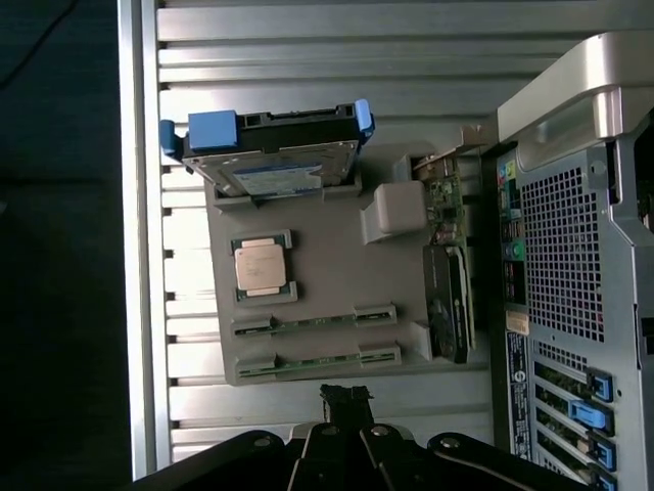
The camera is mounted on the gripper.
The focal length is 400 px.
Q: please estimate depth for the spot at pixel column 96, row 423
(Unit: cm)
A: About 121.6 centimeters
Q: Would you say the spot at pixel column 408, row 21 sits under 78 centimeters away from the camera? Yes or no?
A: Yes
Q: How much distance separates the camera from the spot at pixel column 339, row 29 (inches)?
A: About 15.4 inches
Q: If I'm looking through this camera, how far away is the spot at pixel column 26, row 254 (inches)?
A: About 48.6 inches
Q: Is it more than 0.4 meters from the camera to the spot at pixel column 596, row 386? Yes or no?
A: No
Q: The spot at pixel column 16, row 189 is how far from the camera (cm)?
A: About 124.3 centimeters
